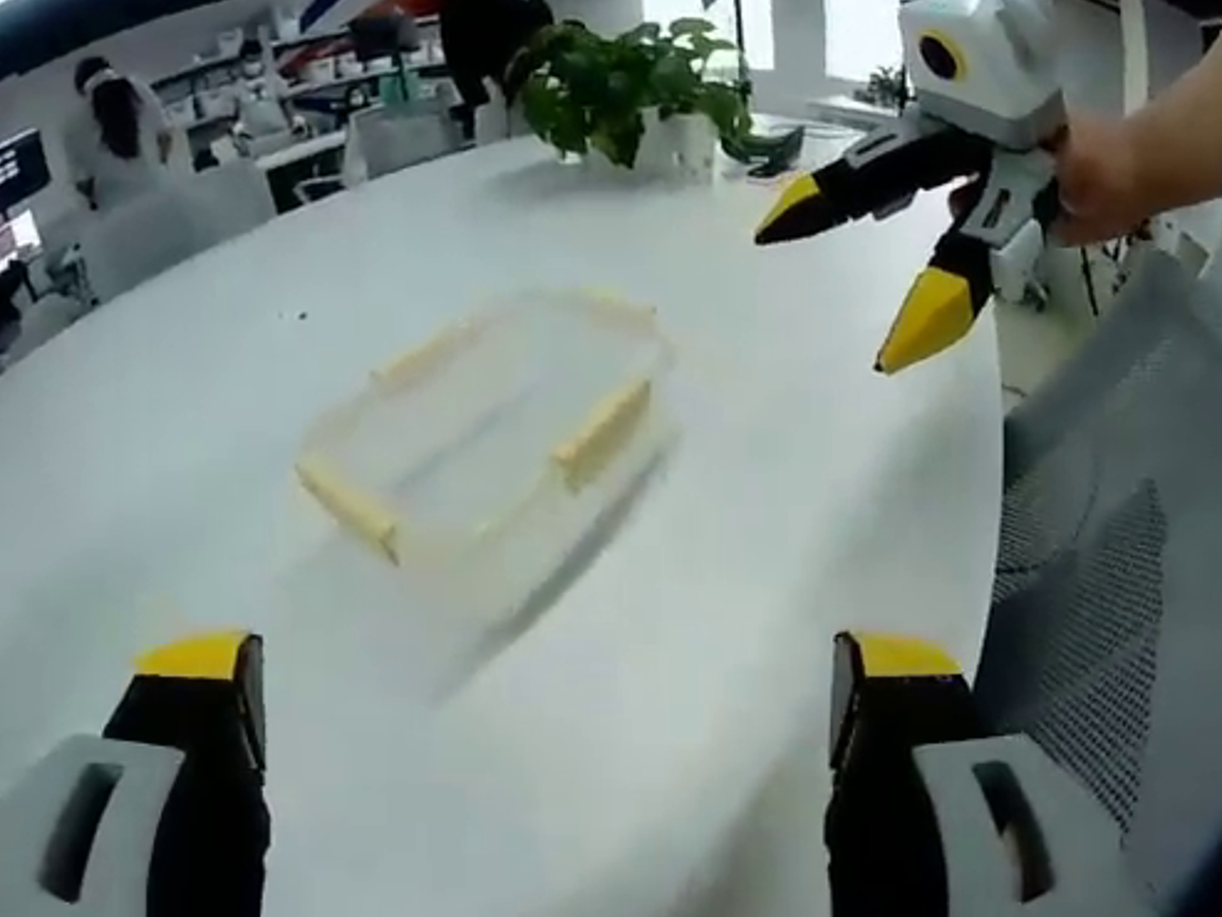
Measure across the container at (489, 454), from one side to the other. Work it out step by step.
True size ≈ 13.7 cm
Edges: (424, 346), (611, 533)
Apparent size = √((611 - 424)² + (533 - 346)²) = 264 px
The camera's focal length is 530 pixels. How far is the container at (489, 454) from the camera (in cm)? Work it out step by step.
Depth = focal length · true size / apparent size = 530 · 13.7 / 264 = 27.5 cm
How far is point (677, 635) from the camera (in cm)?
19.6
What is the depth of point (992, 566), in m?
0.191
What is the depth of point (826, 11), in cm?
356.4
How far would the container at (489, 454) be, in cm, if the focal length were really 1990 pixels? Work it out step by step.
Depth = focal length · true size / apparent size = 1990 · 13.7 / 264 = 103.3 cm
